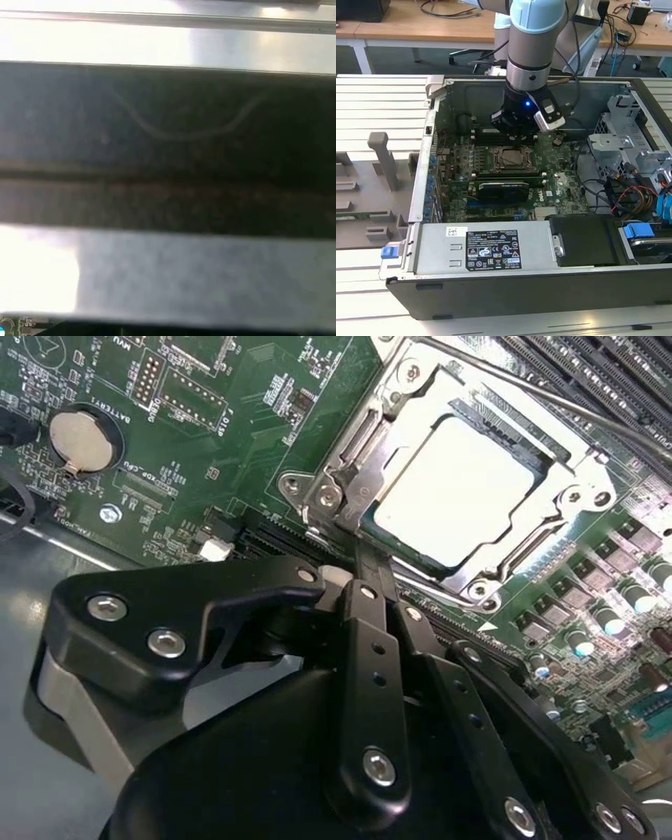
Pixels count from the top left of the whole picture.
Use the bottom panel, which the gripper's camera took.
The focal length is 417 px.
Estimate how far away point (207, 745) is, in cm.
6.2
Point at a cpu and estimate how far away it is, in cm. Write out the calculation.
Location: (460, 487)
Edge pixels: (417, 549), (496, 445)
Size in the image = √((496 − 417)² + (549 − 445)²) = 131 px
Real size ≈ 4.3 cm
Distance from the camera = focal length × real size / size in the image = 417 × 4.3 / 131 = 13.7 cm
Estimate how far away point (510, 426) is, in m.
0.131
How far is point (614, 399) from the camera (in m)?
0.127
